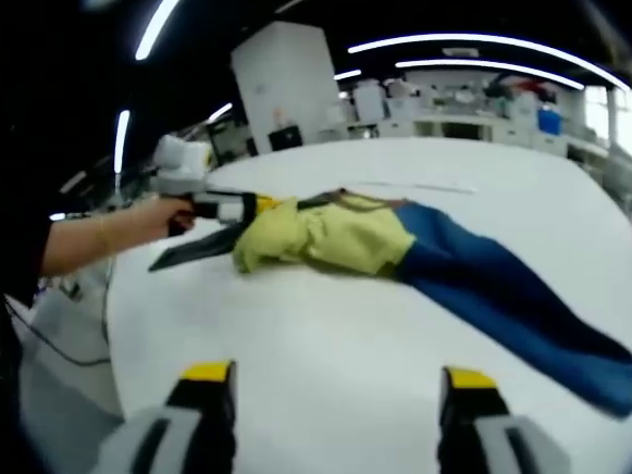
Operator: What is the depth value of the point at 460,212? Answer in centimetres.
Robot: It's 29.2 centimetres away.
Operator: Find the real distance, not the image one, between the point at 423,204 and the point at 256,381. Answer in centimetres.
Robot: ~31.2 centimetres
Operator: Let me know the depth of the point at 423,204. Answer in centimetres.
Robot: Depth: 31.3 centimetres.
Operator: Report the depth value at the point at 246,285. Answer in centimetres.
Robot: The depth is 27.3 centimetres.
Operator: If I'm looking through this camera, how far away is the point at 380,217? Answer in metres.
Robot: 0.321 metres.
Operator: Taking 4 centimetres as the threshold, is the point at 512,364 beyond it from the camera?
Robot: yes
